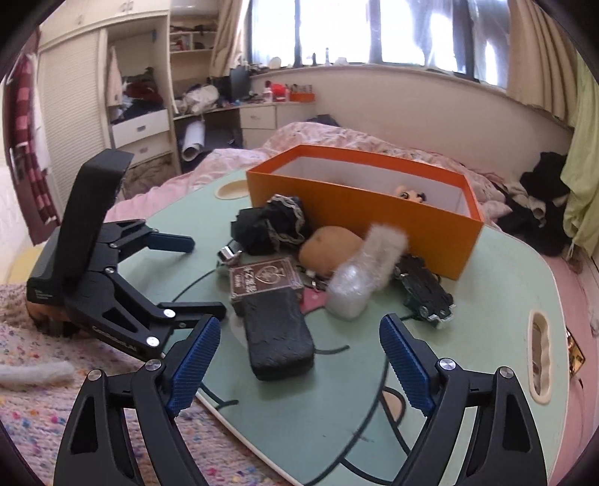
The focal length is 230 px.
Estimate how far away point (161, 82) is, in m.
1.283
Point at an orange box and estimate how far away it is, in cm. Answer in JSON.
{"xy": [359, 217], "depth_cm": 19.8}
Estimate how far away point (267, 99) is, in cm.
130.9
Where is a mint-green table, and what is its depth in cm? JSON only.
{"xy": [337, 418], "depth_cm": 11.0}
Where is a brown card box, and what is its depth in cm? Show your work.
Position in the image: (265, 280)
Edges: (231, 292), (298, 275)
Size in the image = sqrt((298 - 231)**2 + (292 - 275)**2) = 69 px
Physical size ~ 5.4 cm
Depth = focal length * physical size / size in the image = 230 * 5.4 / 69 = 18.0 cm
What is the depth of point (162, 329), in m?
0.120
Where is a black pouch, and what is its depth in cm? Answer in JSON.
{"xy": [279, 332], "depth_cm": 13.1}
